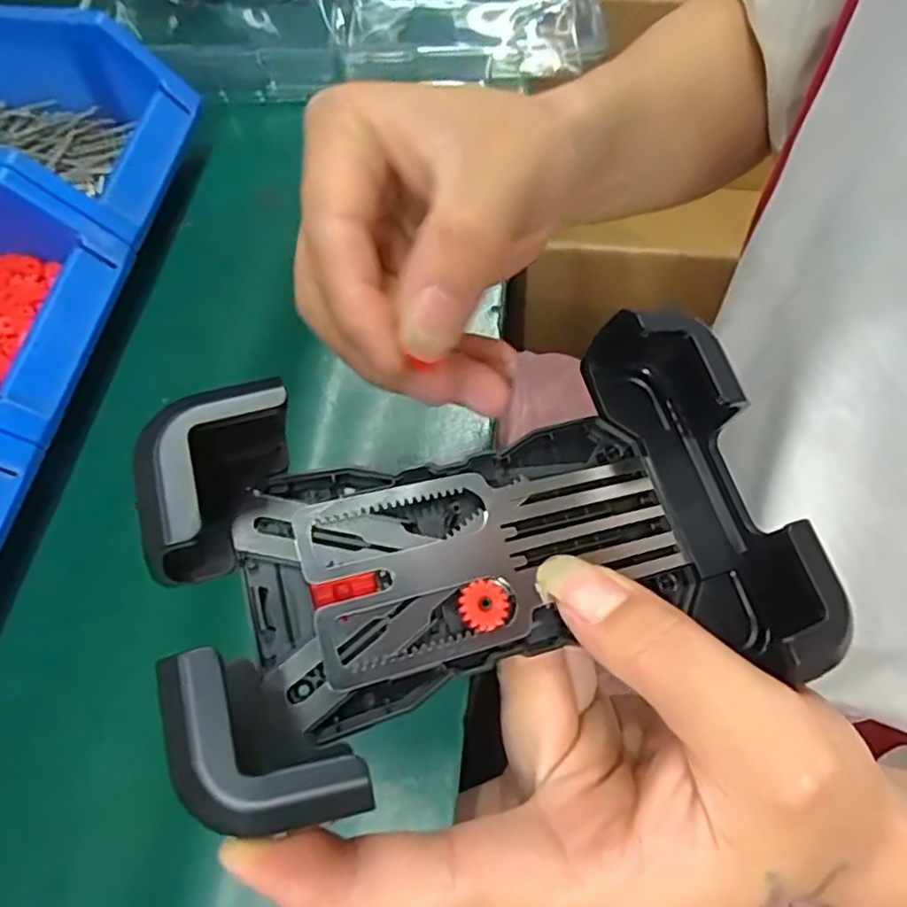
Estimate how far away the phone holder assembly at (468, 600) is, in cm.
14.8
